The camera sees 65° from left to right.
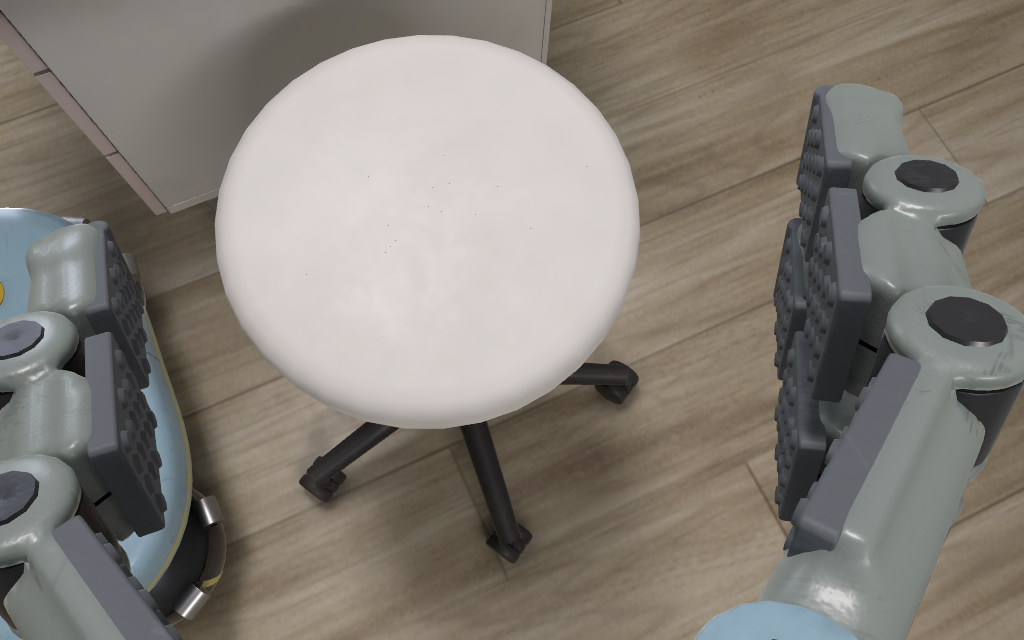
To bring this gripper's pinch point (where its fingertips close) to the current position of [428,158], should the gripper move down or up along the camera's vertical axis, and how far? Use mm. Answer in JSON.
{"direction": "up", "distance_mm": 108}

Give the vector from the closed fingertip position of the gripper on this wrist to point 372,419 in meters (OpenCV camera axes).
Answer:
(-0.092, 0.088, 0.437)

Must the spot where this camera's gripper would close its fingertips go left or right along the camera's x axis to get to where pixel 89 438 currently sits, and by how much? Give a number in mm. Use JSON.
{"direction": "left", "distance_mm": 43}

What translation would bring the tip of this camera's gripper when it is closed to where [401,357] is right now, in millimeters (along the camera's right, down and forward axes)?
(-69, 42, 422)

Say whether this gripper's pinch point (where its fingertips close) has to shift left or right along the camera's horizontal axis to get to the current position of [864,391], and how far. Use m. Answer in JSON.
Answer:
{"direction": "right", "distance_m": 0.045}

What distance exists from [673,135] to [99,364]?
124.8 centimetres

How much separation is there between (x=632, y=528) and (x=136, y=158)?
0.788 meters

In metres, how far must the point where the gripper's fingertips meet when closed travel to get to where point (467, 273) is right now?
0.445

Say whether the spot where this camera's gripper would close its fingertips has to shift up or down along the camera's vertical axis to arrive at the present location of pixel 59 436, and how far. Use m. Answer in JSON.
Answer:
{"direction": "down", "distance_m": 0.030}

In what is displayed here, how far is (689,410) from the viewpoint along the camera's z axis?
1.132m

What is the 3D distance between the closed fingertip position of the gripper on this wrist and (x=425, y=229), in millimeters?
462

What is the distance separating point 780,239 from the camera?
1223mm

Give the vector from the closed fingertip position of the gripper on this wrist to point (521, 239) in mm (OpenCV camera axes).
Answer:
(16, -44, 454)

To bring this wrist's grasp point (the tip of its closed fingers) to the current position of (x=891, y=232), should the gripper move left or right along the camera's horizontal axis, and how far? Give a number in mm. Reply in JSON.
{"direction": "right", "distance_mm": 56}

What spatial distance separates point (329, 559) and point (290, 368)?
1.858 feet

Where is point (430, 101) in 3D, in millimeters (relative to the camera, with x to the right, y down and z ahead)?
(-65, -173, 637)

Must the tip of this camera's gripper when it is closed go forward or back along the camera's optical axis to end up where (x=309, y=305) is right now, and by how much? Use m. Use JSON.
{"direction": "forward", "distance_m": 0.434}

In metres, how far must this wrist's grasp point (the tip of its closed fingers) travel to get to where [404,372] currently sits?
0.427

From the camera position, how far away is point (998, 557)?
1074 mm

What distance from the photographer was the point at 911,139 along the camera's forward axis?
128.6 centimetres
